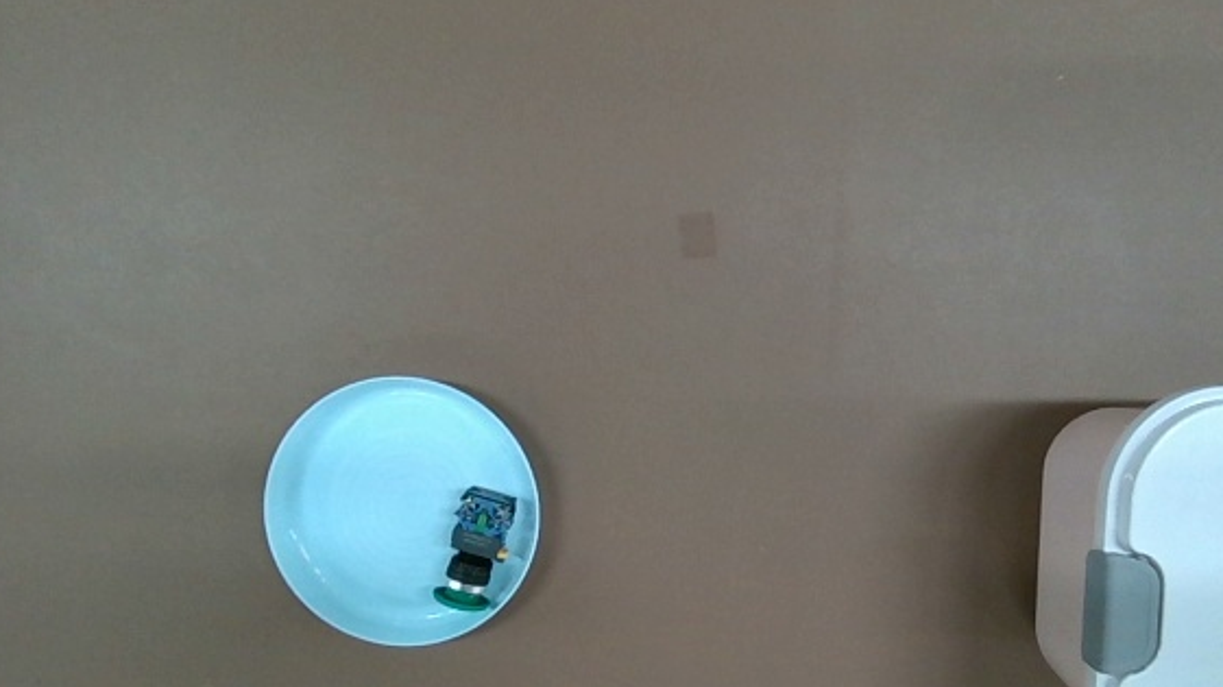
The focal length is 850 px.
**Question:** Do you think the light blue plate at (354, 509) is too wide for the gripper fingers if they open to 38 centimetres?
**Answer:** no

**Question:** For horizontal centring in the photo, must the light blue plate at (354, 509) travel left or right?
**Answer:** right

